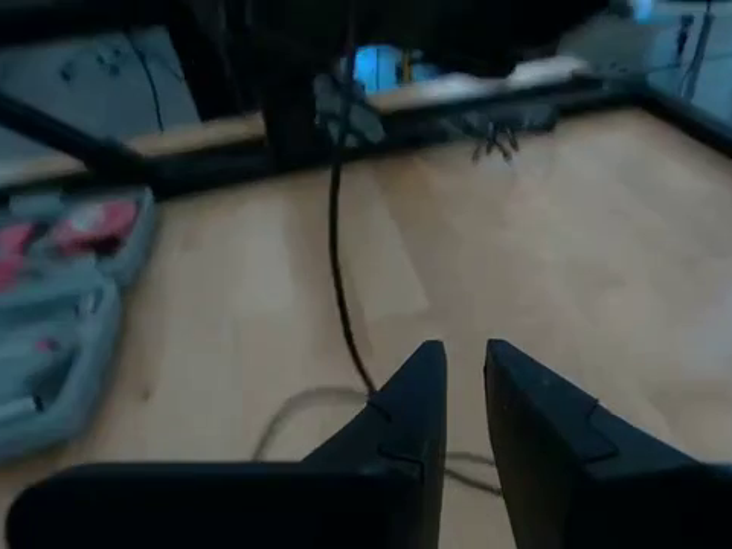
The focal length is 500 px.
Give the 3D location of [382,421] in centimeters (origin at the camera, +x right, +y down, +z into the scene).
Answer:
(0.2, 2.0, 6.8)

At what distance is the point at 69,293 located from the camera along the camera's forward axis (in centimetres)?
34.8

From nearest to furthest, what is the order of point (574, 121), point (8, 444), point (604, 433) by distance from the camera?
1. point (604, 433)
2. point (8, 444)
3. point (574, 121)

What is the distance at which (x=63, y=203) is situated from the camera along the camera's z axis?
17.83 inches

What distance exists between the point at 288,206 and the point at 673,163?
339 millimetres

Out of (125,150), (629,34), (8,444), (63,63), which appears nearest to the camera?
(8,444)

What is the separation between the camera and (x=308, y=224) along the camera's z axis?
419 mm

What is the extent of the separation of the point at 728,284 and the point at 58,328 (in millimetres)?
423

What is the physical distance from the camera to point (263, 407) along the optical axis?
0.921 feet

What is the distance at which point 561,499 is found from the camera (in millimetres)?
61

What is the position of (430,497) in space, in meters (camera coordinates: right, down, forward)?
(0.009, 0.030, 0.066)

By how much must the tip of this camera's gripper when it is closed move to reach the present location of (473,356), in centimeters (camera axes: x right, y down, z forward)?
(4.0, 2.8, 17.5)

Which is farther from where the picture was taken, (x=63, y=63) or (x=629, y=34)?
(x=63, y=63)

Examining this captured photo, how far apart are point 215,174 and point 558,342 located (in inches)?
13.66

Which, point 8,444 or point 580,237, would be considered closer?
point 8,444

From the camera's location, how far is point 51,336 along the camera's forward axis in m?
0.323

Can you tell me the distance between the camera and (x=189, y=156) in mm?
505

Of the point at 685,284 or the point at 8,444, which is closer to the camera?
the point at 8,444

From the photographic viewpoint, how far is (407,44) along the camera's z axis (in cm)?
17.7

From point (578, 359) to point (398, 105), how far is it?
0.366 meters

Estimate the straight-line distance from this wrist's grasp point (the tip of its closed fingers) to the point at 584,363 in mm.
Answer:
189

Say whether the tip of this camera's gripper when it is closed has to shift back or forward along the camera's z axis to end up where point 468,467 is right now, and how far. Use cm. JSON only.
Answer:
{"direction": "forward", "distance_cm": 12.5}

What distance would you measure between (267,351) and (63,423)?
10.8 cm

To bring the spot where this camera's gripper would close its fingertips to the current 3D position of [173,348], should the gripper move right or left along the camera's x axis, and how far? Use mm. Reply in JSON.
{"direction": "left", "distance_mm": 143}

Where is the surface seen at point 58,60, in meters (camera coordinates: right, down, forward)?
(-1.928, -1.354, 3.350)

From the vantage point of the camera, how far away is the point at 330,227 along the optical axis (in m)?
0.395

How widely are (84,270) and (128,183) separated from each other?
0.405 feet
